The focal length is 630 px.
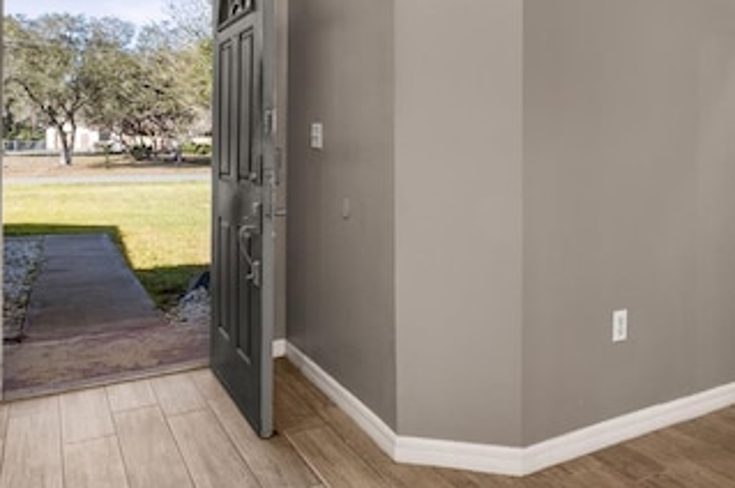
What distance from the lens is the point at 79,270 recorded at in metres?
6.47

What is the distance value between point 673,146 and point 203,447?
7.24 ft

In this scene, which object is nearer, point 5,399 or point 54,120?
point 5,399

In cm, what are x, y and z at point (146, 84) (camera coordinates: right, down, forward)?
(-299, -226, 903)

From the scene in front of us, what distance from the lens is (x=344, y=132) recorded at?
8.93 feet

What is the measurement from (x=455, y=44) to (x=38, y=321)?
3740 mm

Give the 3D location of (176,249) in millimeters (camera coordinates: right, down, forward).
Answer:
(-2022, 5, 7340)

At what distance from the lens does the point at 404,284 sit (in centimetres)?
238

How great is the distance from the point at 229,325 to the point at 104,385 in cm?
69

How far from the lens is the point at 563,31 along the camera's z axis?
7.06 ft

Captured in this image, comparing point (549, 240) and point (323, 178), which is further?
point (323, 178)

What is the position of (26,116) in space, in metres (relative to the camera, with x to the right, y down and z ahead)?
(-4.58, -1.82, 9.22)

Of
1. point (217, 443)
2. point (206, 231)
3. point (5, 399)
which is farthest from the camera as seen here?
point (206, 231)

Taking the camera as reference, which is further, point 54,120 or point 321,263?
point 54,120

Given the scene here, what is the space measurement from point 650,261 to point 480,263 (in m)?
0.78

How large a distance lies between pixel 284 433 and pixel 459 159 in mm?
1308

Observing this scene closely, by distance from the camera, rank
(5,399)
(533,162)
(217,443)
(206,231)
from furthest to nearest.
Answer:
1. (206,231)
2. (5,399)
3. (217,443)
4. (533,162)

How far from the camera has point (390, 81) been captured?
231 cm

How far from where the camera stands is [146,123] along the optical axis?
9.52 m

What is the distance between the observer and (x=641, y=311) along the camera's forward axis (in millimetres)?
2505

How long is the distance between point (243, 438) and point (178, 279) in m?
3.58

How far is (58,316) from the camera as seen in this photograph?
4.82 metres

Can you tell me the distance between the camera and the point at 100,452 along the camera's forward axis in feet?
8.76
